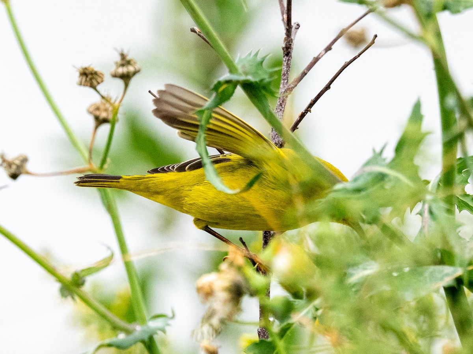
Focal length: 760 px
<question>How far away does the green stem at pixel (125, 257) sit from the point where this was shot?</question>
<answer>10.6 inches</answer>
